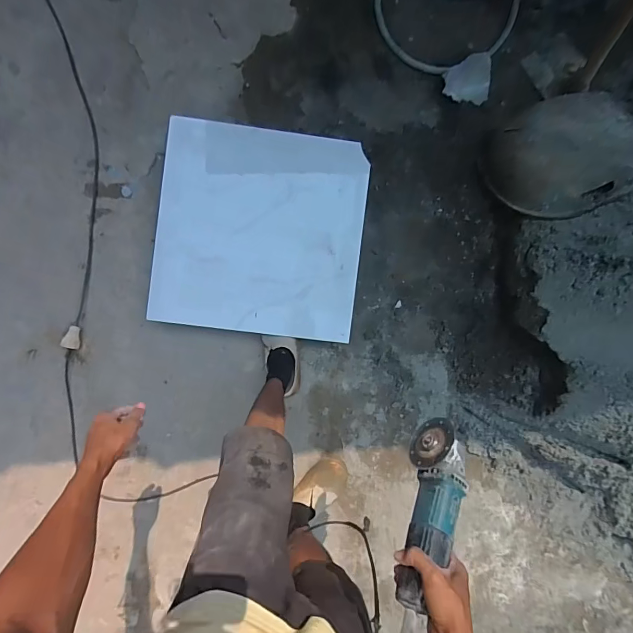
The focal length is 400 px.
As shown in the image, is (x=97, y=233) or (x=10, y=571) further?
(x=97, y=233)

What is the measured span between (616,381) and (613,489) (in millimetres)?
405

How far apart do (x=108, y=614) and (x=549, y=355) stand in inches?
59.23

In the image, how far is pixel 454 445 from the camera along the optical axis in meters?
0.633

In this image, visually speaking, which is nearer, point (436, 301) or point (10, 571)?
point (10, 571)

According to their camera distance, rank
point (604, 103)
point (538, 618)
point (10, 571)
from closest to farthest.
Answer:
point (10, 571)
point (604, 103)
point (538, 618)

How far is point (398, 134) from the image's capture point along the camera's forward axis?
48.80 inches

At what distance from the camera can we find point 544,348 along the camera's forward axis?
1122 millimetres

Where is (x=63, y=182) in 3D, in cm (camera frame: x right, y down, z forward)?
(-75.8, -40.0, 119.2)

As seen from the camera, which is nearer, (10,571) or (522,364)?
(10,571)

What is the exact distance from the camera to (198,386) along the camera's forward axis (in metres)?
1.235

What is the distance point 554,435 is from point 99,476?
116.2cm

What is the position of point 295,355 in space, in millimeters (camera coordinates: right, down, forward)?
(-61, 115, 1175)

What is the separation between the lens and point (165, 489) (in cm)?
123.1

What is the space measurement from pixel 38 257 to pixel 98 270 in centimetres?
18.5

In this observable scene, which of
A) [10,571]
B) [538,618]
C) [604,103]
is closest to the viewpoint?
[10,571]

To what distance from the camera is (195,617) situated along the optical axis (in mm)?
476

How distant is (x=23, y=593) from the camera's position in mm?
344

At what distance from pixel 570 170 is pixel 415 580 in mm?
1030

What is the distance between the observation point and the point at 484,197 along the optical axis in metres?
1.215

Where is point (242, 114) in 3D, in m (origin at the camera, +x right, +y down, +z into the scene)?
(-0.229, -0.627, 1.237)

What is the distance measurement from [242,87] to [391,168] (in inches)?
20.51

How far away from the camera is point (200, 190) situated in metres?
1.122
